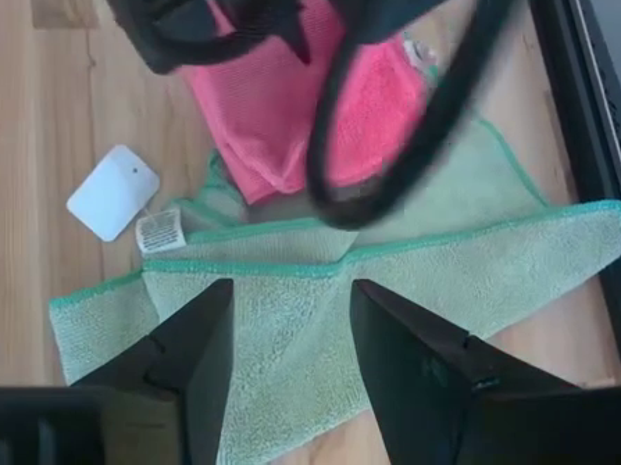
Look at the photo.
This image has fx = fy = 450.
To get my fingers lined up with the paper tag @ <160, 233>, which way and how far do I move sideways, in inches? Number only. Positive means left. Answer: 2.3
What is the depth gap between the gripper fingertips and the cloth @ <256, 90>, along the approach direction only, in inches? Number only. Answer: 7.1
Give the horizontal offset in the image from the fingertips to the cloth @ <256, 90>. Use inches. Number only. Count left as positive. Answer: 0.3
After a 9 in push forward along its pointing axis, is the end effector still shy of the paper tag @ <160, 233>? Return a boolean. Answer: false
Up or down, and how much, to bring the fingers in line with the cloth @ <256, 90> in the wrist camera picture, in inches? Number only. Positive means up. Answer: 1.3
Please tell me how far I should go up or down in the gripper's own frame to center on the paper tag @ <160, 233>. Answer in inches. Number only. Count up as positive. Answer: -1.4
